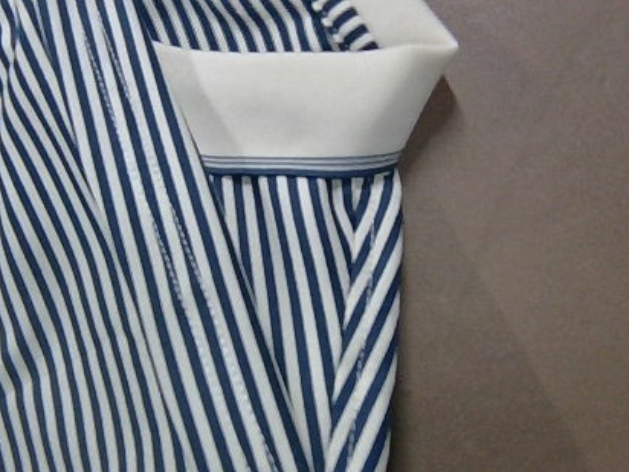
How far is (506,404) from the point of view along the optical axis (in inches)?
8.87

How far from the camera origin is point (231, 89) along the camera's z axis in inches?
9.35

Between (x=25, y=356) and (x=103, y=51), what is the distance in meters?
0.115

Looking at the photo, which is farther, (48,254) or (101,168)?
(48,254)

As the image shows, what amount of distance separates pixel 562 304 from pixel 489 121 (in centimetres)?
6.4

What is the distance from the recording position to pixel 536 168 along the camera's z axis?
23.3 cm

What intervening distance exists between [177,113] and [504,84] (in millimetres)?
109

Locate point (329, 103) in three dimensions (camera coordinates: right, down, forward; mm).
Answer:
(5, -44, 234)

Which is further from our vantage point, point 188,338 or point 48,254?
point 48,254

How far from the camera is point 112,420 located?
0.252 meters

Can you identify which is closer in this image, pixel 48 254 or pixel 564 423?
pixel 564 423

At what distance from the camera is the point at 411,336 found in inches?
9.12

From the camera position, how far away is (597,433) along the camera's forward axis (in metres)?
0.220

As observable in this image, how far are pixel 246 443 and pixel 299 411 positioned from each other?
0.020 m

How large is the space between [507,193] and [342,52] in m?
0.070

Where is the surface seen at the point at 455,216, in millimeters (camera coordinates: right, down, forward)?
(46, -6, 234)

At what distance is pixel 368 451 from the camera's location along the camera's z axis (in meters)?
0.226

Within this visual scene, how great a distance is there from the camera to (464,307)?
9.06 inches

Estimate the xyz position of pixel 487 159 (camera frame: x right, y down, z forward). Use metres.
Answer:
(0.057, -0.025, 0.235)

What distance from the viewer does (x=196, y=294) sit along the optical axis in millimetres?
231

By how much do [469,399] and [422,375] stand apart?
1.6 centimetres
